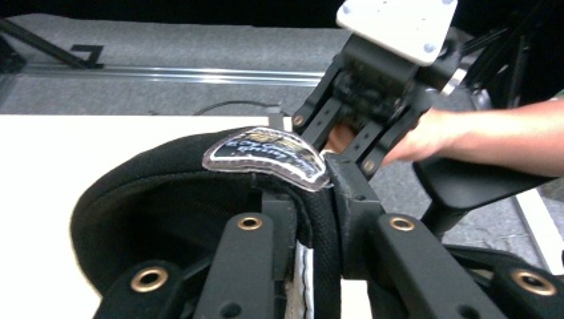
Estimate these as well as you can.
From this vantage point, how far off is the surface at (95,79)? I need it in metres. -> 1.35
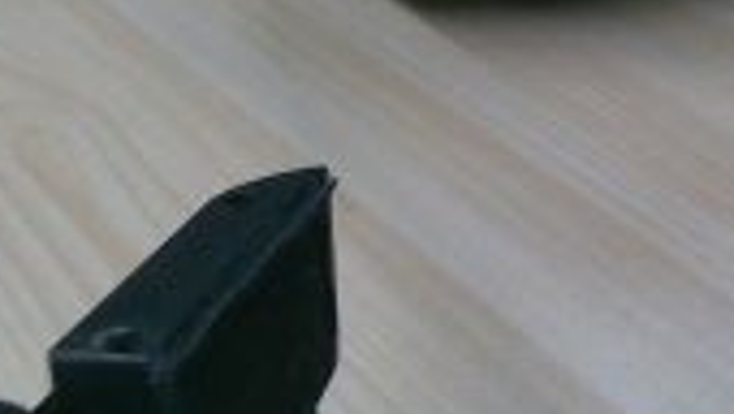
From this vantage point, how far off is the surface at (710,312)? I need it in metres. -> 0.15
